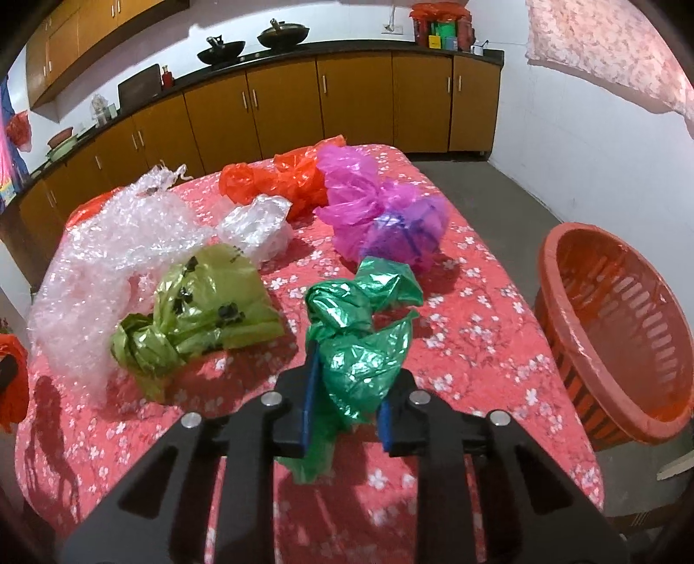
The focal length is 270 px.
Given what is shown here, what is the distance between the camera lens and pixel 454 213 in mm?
246

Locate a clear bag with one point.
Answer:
(256, 230)

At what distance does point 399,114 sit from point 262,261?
1.52 metres

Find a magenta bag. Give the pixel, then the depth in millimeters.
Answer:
[382,217], 150 millimeters

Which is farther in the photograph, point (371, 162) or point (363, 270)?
point (371, 162)

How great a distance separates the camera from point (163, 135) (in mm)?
1113

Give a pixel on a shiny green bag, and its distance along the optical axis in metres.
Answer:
(360, 330), 0.109 metres

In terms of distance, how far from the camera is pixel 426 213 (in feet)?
0.48

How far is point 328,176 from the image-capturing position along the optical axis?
0.577 feet

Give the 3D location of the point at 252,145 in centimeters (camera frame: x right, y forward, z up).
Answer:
(-53.6, 132.2, 79.6)

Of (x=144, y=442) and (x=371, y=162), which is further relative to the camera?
(x=371, y=162)

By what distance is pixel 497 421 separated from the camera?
0.06m

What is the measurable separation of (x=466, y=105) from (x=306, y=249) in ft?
5.57

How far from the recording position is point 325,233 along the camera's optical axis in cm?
23.6

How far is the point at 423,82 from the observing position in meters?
1.16

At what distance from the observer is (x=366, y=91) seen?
1190 millimetres

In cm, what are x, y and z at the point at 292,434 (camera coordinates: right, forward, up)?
(-1.5, 6.4, -4.2)

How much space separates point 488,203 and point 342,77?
1025 millimetres

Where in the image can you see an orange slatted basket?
(616, 330)

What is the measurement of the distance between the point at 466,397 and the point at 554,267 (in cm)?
15.1

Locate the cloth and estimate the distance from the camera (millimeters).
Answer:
[477, 326], 155 millimeters

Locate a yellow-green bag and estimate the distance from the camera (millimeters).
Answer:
(204,313), 116 millimeters

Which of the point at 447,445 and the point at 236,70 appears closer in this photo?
the point at 447,445
